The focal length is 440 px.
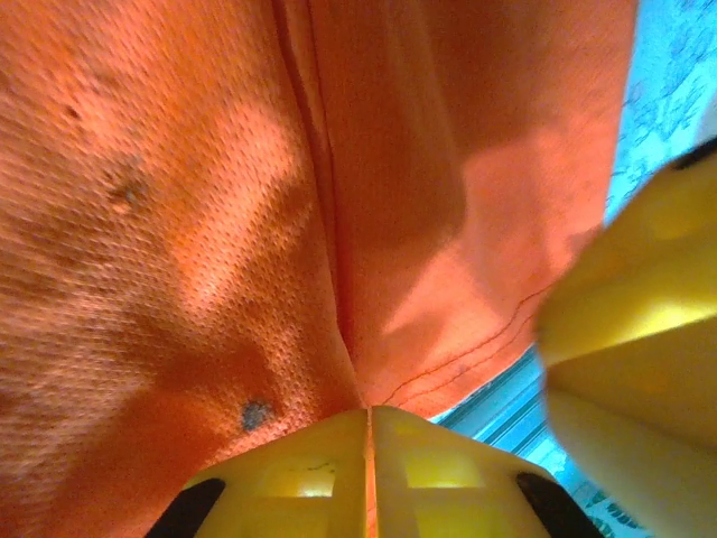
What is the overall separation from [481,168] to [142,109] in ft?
0.26

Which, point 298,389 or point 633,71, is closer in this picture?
point 298,389

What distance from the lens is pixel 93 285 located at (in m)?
0.07

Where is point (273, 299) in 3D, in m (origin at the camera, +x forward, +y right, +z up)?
(0.082, -0.017, -0.006)

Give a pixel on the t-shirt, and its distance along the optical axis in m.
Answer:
(168, 168), 0.069 m

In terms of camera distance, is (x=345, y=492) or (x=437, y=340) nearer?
(x=345, y=492)

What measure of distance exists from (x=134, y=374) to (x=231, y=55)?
56mm

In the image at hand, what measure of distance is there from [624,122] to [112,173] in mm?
165

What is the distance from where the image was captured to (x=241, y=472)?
6.6 centimetres

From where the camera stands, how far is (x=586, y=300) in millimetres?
69

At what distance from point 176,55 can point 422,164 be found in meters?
0.05

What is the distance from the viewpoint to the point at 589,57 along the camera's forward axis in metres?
0.12

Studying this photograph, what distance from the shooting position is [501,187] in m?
0.12

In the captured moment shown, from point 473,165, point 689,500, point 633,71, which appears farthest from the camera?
point 633,71

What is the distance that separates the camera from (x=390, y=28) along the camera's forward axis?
0.08 meters

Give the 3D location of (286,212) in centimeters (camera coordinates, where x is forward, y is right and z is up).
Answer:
(7.8, -1.4, 1.0)

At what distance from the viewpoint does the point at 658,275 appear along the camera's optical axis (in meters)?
0.06

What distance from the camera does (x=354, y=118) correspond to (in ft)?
0.27
